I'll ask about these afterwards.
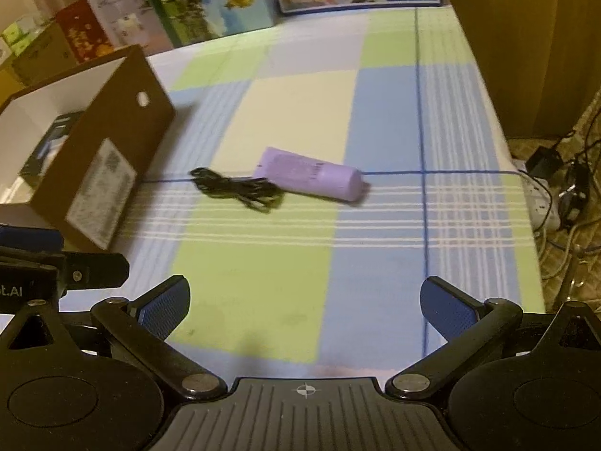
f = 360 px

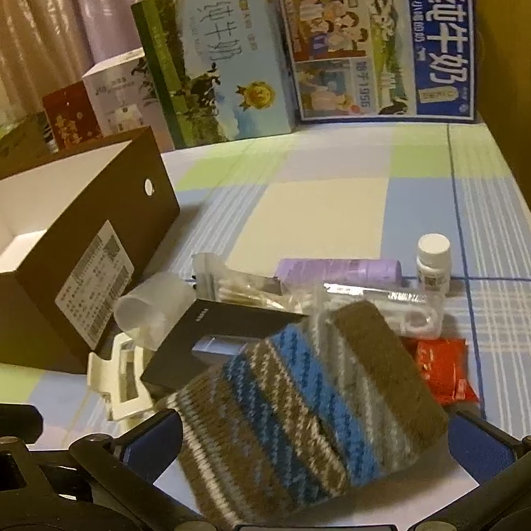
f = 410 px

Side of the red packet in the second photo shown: right.
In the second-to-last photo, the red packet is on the left.
